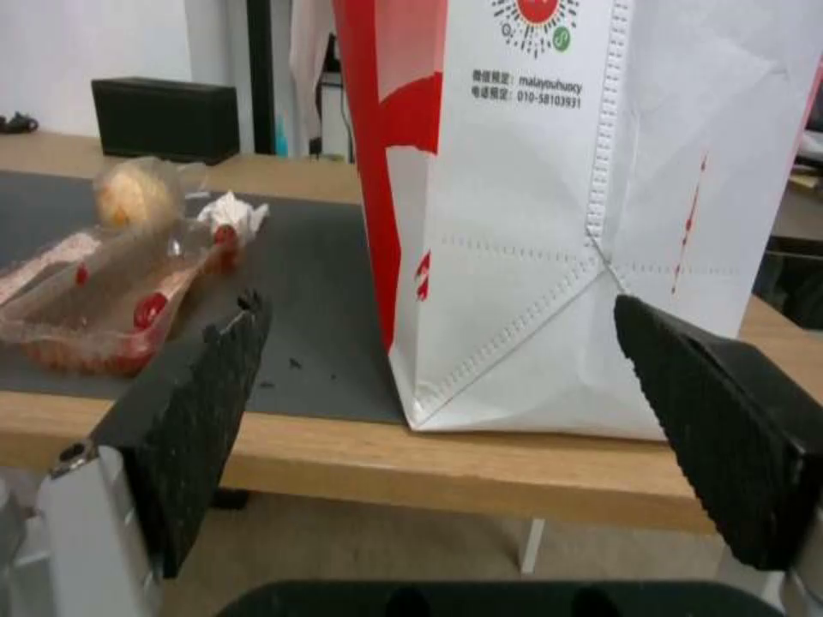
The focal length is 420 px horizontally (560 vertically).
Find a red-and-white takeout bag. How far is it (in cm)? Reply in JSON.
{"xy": [549, 213], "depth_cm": 23.1}
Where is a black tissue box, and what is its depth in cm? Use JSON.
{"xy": [165, 119], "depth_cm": 73.4}
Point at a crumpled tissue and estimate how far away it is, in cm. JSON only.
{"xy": [231, 211], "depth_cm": 47.0}
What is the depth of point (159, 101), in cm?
72.3
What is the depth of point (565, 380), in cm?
26.1
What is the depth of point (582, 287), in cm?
24.2
